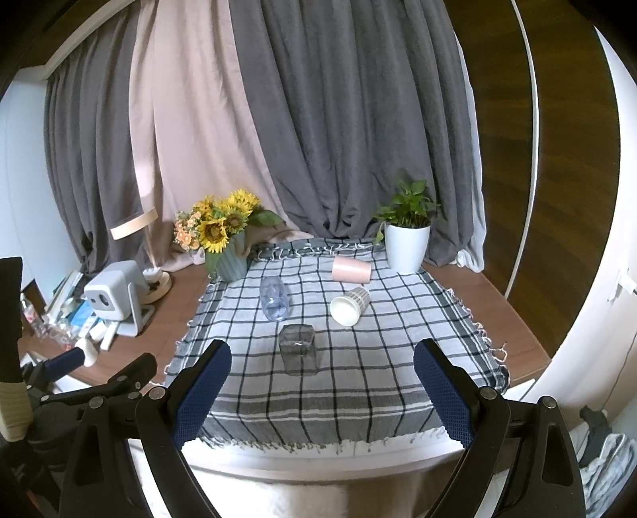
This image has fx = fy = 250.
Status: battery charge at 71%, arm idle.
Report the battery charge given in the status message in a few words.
71% battery charge
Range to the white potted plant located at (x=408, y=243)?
0.635 meters
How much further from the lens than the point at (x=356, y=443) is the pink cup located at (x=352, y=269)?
0.327 meters
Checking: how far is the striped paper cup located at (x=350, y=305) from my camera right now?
0.521 meters
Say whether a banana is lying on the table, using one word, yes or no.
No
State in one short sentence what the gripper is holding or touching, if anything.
The gripper is not holding or touching anything.
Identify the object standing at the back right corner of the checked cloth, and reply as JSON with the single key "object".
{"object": "potted plant"}
